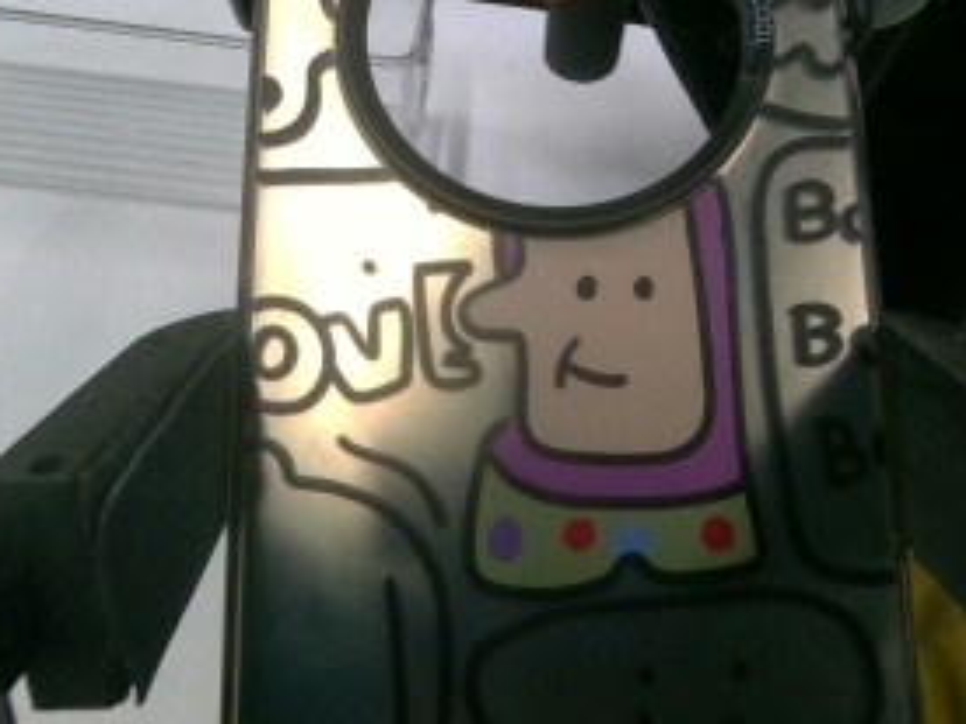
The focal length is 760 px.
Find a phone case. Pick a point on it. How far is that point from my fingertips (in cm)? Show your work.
Where the fingertips would meet: pixel (549, 348), depth ≈ 11.2 cm
Phone case: pixel (565, 501), depth ≈ 7.8 cm
Forward = object depth - fingertip depth = 7.8 - 11.2 = -3.4 cm
Right of the fingertips ≈ -0.2 cm
Down from the fingertips ≈ 1.4 cm
Total distance = sqrt(forward^2 + right^2 + down^2) = sqrt((-3.4)^2 + (-0.2)^2 + 1.4^2) = 3.7 cm
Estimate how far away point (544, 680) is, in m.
0.075
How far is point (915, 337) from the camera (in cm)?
7.9
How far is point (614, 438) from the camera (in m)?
0.079
